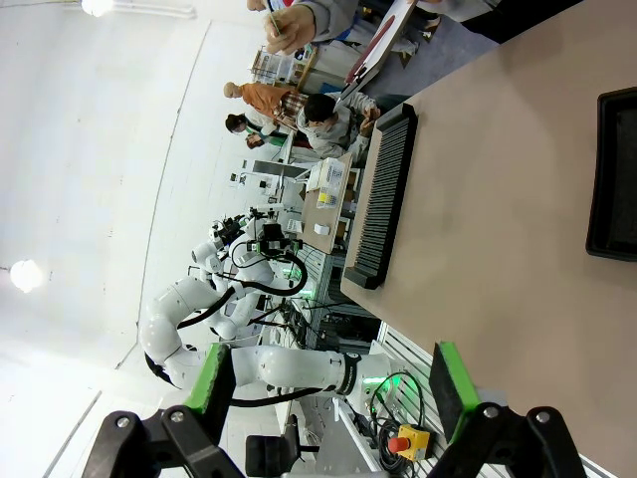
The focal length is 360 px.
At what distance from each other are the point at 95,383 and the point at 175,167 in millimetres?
3108

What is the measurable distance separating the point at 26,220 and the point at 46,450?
3733 mm

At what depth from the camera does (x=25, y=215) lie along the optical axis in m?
4.132

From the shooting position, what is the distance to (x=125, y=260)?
15.509ft

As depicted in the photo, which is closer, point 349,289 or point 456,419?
point 456,419

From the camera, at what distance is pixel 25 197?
13.455ft

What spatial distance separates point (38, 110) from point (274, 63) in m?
3.816

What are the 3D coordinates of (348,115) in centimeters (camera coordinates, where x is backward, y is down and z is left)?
(-253.6, -98.4, -21.3)

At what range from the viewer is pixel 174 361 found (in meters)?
0.890

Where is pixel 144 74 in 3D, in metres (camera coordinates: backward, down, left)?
(-4.473, -2.583, 2.611)

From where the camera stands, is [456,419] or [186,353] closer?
[456,419]

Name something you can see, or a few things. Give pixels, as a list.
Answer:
- clipboard [383, 38]

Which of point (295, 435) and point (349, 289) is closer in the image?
point (349, 289)

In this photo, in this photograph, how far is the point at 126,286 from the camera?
4.771m

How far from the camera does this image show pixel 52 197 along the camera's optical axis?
4.259 meters

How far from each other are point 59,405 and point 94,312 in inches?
88.08

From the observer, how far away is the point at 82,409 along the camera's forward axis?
274.5cm

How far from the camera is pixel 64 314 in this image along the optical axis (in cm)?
446.8
